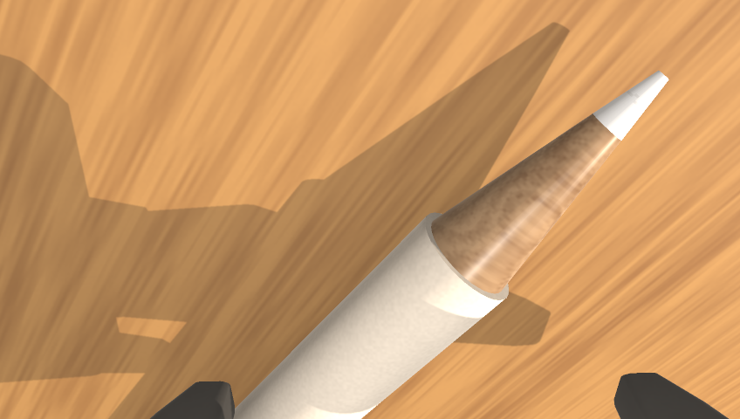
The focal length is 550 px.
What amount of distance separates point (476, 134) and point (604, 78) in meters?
0.02

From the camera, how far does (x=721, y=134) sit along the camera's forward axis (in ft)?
0.30

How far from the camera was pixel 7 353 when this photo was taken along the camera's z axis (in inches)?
4.34

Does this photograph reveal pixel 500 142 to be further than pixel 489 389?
No

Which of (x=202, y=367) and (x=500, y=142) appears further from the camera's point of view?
(x=202, y=367)

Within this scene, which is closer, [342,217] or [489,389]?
[342,217]

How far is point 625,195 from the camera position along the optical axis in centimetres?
9.7

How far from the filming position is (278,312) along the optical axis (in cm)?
10.8

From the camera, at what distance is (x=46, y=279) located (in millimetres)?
100

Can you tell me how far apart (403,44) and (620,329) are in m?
0.08

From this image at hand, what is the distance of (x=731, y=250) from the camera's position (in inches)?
4.21

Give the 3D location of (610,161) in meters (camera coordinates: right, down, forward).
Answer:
(0.041, -0.008, 0.093)

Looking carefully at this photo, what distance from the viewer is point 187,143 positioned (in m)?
0.09

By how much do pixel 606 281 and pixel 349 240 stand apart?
52mm

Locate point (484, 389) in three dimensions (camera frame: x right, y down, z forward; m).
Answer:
(0.026, 0.042, 0.127)

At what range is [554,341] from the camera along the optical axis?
119 mm

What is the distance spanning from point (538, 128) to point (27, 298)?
0.10 metres

